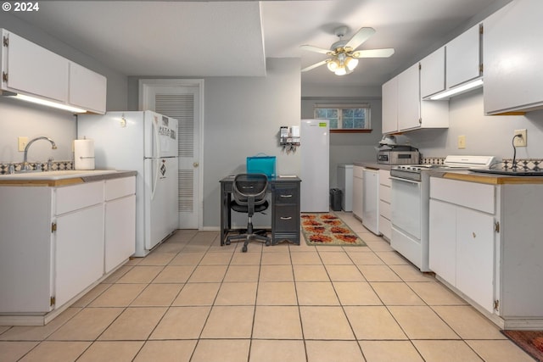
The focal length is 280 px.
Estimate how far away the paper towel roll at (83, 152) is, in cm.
262.7
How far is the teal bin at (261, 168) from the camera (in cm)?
375.0
